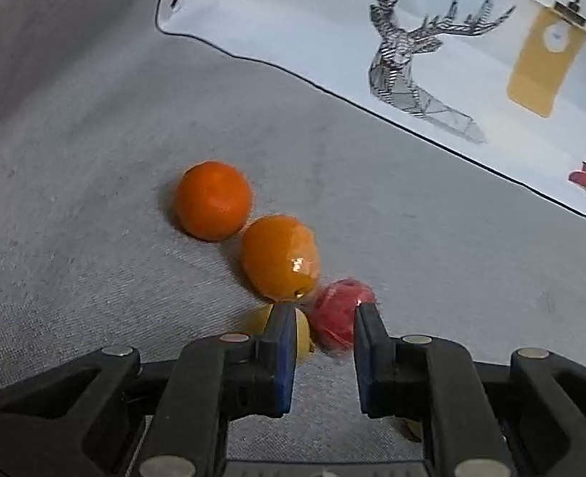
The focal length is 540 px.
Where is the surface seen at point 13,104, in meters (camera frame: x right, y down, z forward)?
(-0.125, -0.056, 0.209)

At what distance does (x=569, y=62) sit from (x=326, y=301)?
438 millimetres

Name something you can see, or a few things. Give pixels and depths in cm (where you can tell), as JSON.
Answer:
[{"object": "red fruit", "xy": [339, 310], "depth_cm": 23.3}, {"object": "yellow fruit", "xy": [303, 331]}]

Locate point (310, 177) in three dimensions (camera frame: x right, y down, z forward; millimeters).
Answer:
(10, -37, 327)

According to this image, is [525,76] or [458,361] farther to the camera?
[525,76]

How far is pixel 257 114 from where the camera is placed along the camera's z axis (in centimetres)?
34.8

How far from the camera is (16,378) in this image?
0.17 m

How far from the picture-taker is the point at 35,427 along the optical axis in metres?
0.07

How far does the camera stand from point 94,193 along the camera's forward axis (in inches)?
9.64

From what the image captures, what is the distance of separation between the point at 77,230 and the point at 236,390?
0.500 feet

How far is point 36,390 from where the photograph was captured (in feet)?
0.27

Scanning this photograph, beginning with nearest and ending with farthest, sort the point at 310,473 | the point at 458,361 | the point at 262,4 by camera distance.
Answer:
the point at 310,473 < the point at 458,361 < the point at 262,4

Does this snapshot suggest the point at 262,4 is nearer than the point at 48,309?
No

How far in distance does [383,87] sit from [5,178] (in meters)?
0.34

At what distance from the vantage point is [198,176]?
0.25 meters

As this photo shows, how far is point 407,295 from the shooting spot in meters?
0.29

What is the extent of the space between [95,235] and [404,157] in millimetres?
244

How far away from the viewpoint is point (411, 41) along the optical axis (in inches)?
19.18
